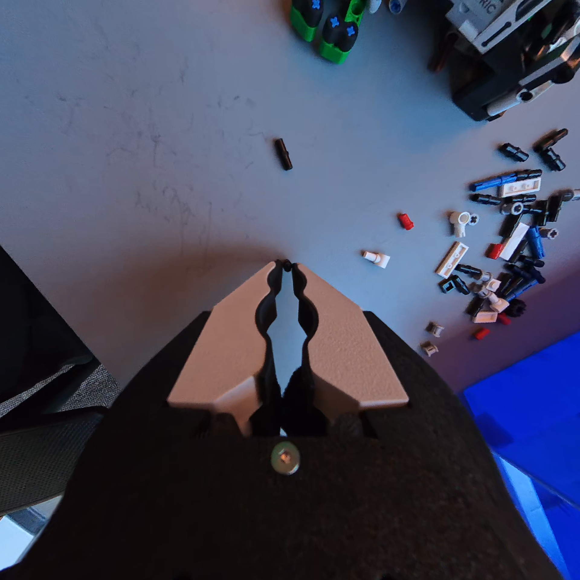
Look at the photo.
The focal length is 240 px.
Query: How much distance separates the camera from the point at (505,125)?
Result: 144 mm
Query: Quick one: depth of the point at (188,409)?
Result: 63 mm
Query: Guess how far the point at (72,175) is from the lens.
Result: 136 mm
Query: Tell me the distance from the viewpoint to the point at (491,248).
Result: 165 mm
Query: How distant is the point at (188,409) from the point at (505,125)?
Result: 216 mm
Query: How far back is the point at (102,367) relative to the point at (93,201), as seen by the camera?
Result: 807 mm
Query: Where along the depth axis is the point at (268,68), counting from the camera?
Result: 128 mm
